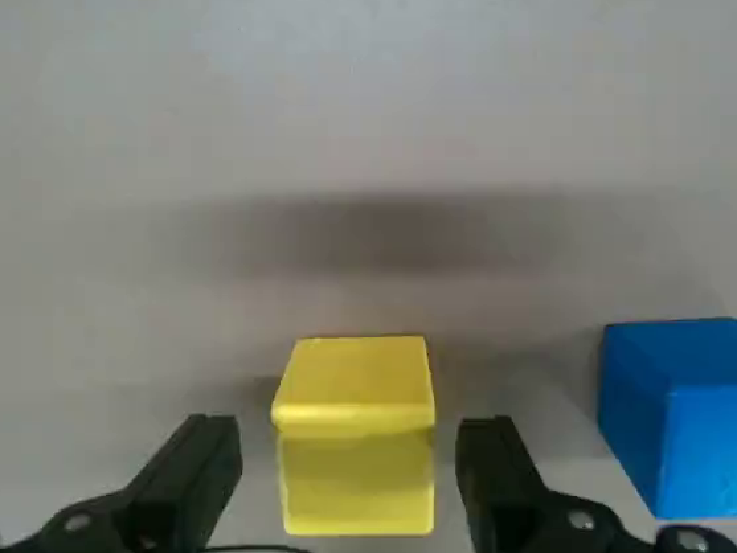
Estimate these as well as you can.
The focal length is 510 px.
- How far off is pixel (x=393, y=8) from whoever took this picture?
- 6.3 inches
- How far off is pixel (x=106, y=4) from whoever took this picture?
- 6.4 inches
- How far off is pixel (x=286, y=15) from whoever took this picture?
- 6.3 inches
